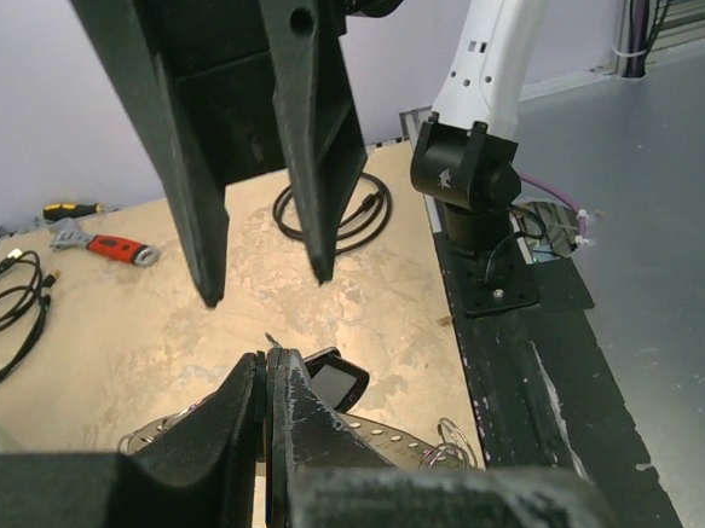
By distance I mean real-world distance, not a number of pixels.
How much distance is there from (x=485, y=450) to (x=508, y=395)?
5.2 cm

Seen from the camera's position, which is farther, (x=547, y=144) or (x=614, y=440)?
(x=547, y=144)

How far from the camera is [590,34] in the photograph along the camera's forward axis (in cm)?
72.0

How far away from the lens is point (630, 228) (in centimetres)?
54.1

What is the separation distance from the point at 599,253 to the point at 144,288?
529 millimetres

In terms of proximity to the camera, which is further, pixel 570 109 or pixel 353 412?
pixel 570 109

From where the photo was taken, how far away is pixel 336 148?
0.623 ft

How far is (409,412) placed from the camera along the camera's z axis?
0.460 m

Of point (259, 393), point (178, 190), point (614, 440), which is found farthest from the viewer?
point (614, 440)

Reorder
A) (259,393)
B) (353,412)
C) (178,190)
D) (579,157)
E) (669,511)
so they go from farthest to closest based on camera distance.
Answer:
(579,157) → (353,412) → (669,511) → (178,190) → (259,393)

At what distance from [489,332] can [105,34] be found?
41.4 centimetres

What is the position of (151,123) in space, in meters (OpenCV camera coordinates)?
(-0.065, -0.046, 0.164)

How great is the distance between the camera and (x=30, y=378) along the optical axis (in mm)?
586

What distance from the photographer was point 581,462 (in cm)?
39.6

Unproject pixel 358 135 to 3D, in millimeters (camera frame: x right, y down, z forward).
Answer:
(2, -50, 205)

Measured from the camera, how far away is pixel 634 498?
1.222ft

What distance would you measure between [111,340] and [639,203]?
606mm

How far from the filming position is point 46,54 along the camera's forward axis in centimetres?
68.5

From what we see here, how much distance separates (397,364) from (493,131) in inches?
8.82

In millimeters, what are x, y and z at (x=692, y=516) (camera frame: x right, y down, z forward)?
(222, 166, 359)

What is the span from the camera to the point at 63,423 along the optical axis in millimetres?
529

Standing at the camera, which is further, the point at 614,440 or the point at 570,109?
the point at 570,109

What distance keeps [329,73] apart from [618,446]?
14.18 inches
